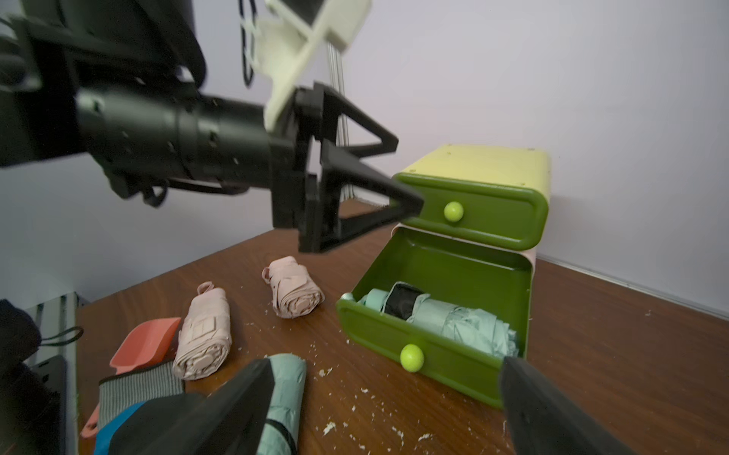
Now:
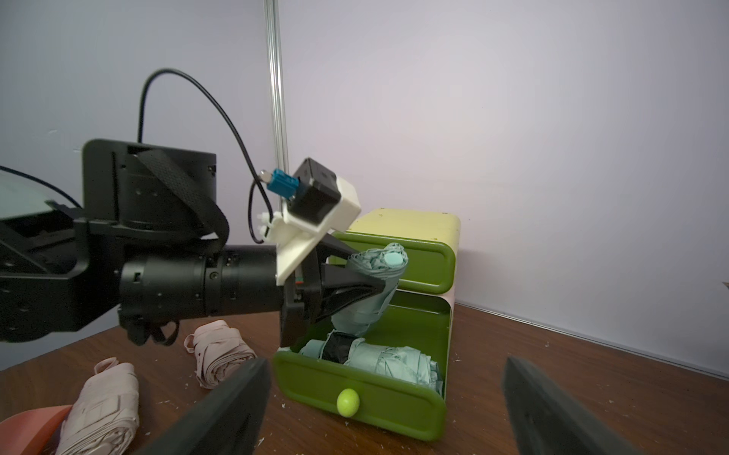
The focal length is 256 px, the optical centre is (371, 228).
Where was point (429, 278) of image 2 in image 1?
[510, 231]
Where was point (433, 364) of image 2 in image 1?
[512, 333]
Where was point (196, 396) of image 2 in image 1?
[274, 321]
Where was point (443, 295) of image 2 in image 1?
[525, 252]
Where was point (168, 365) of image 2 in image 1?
[250, 293]
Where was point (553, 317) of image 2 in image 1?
[664, 282]
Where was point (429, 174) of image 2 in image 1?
[514, 101]
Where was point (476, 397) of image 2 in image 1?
[550, 362]
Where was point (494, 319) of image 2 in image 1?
[578, 276]
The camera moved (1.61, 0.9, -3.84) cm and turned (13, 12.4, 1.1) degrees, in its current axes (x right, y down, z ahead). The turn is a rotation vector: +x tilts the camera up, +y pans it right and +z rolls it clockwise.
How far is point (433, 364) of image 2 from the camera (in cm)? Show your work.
In image 1: (512, 333)
Lens distortion: small, but non-square pixels can throw off triangulation
Estimated depth ≈ 28.8 cm
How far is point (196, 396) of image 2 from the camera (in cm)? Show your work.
In image 1: (274, 321)
Lens distortion: small, but non-square pixels can throw off triangulation
Estimated depth ≈ 39.5 cm
